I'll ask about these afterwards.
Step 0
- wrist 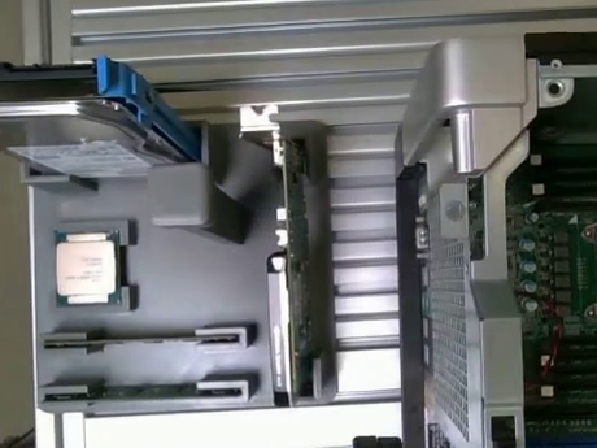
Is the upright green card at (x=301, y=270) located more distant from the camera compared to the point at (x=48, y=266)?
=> No
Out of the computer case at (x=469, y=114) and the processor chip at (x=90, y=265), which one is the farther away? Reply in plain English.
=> The processor chip sits farther back.
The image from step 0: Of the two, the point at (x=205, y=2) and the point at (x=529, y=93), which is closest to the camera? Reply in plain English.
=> the point at (x=529, y=93)
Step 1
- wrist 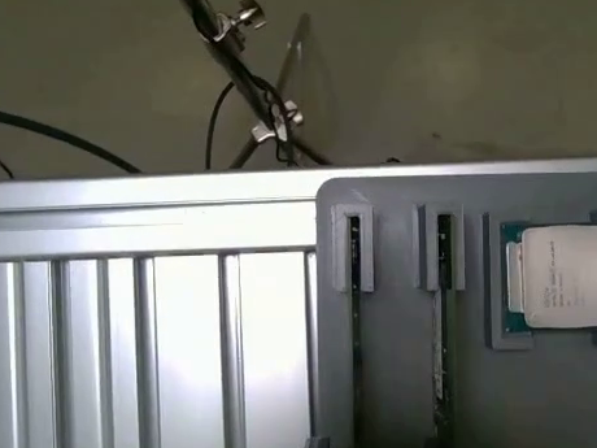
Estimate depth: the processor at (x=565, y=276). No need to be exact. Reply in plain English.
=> Close to 20 centimeters.
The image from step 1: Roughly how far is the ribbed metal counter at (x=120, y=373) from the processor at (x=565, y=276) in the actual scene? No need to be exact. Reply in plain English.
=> roughly 20 centimeters
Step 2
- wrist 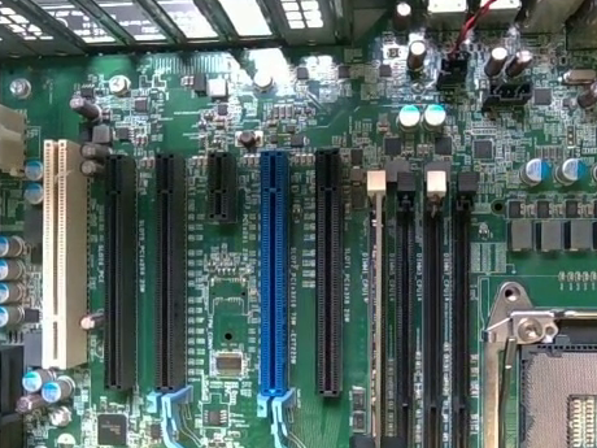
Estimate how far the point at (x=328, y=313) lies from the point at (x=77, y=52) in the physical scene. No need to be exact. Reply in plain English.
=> 14 centimeters
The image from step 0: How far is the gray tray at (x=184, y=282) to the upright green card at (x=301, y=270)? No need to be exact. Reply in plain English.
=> Around 10 centimeters.
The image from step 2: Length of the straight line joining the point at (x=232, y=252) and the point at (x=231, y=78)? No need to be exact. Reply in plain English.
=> Somewhere around 7 centimeters.
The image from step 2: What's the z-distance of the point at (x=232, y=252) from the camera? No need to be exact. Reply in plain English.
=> 20 centimeters.
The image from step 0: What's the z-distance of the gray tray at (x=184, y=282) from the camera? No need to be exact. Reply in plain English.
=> Maybe 38 centimeters.
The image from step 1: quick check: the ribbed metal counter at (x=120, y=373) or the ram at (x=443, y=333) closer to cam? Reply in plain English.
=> That would be the ram.
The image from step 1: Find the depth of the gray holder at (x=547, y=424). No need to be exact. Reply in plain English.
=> I'd say 21 centimeters.
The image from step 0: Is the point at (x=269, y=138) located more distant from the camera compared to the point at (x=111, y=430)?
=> No
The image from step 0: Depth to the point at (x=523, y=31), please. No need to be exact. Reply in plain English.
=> Estimated at 38 centimeters.
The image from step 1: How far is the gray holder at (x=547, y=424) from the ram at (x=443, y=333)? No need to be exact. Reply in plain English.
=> Roughly 7 centimeters.
